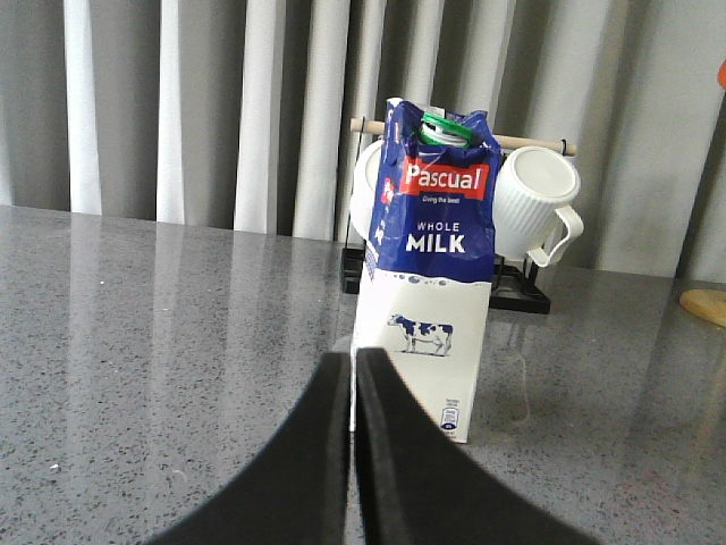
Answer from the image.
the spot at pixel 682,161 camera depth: 75 cm
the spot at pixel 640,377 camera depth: 48 cm
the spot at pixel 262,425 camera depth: 34 cm
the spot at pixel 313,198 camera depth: 75 cm
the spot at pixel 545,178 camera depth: 54 cm
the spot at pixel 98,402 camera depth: 35 cm
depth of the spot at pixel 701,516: 31 cm
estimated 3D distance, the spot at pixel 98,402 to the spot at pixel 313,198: 45 cm
